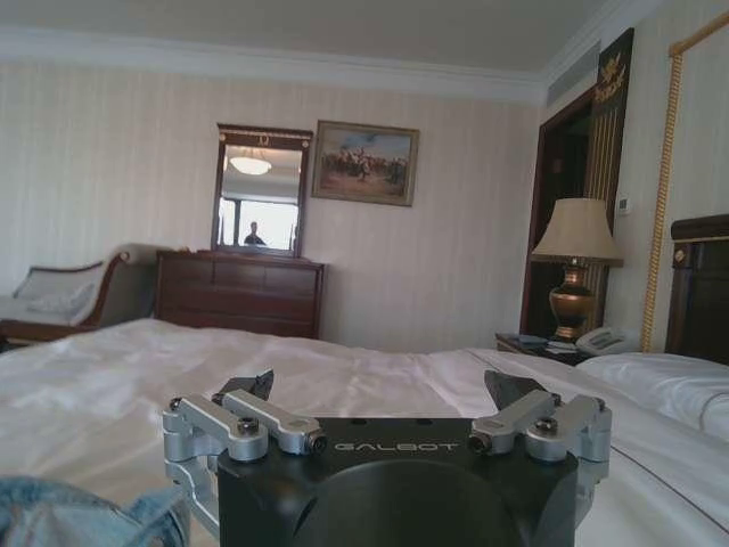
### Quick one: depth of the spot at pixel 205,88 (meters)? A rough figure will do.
3.53 m or so.

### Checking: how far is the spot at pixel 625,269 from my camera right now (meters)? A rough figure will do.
Roughly 2.21 m from the viewpoint.

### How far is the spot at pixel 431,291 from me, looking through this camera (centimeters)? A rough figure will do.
About 357 cm from the camera.

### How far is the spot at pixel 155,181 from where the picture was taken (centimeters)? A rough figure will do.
Somewhere near 354 cm.

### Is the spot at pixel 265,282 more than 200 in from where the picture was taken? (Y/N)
N

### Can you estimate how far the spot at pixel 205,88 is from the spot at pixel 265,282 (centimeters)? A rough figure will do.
It comes to 169 cm.

